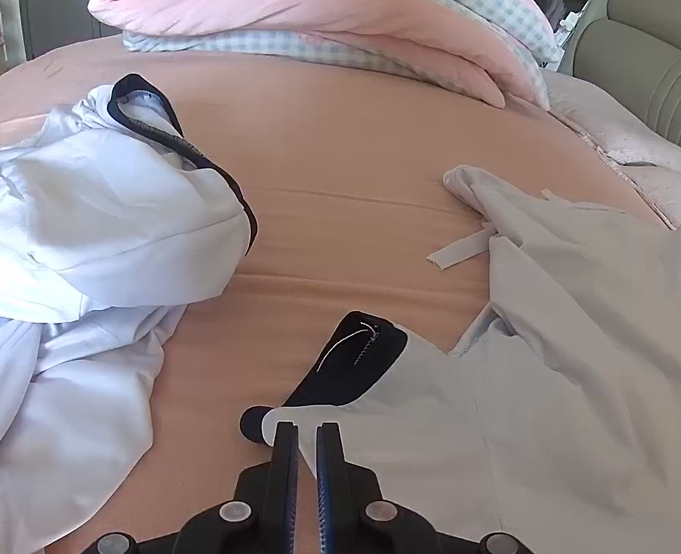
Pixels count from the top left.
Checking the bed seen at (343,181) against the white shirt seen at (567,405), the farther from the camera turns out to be the bed.
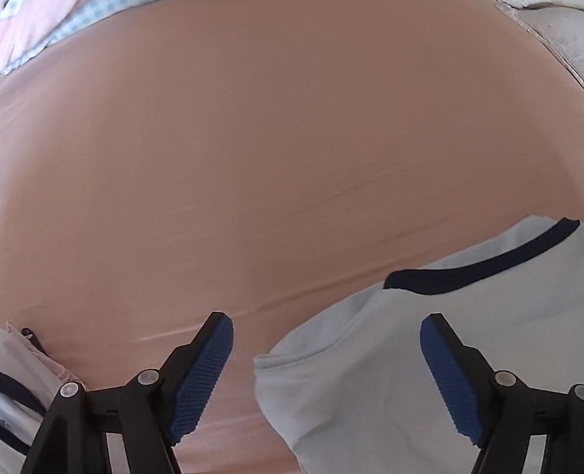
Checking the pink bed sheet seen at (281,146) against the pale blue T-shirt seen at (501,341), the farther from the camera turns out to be the pink bed sheet.
